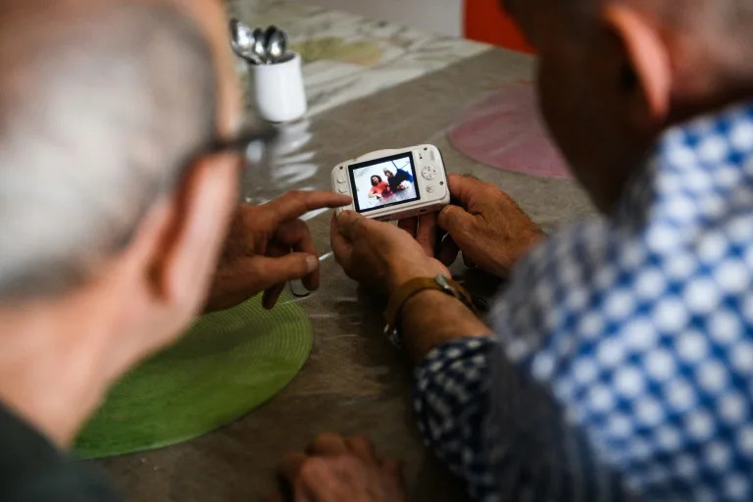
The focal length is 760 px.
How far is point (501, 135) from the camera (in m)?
1.097
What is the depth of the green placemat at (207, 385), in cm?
66.3
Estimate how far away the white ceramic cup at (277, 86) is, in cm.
116.4
